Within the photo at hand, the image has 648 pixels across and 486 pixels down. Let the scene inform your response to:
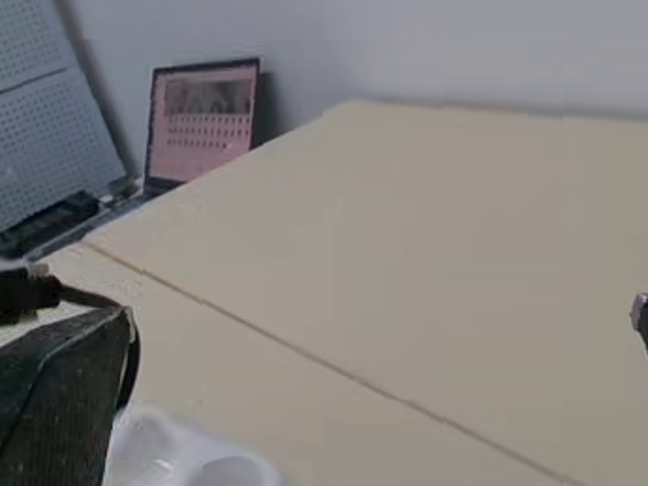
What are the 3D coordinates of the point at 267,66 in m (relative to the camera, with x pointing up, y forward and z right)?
(0.252, 1.047, -0.081)

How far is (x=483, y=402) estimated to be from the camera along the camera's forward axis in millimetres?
370

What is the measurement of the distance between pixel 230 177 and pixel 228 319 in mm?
298

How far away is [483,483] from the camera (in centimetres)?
31.9

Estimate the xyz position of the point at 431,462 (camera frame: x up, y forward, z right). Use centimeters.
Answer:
(-10.4, 34.0, 5.0)

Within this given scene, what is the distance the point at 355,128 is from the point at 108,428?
0.764 meters

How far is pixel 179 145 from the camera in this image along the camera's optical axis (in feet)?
3.656

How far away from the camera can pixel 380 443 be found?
0.363m

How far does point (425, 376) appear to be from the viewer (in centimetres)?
40.2

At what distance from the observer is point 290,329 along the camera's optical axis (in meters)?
0.489

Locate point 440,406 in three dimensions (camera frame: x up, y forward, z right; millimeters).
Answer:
(-85, 376, 60)

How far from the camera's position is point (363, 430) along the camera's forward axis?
14.76 inches

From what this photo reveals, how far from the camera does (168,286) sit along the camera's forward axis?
0.611 metres

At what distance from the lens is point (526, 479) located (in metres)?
0.314
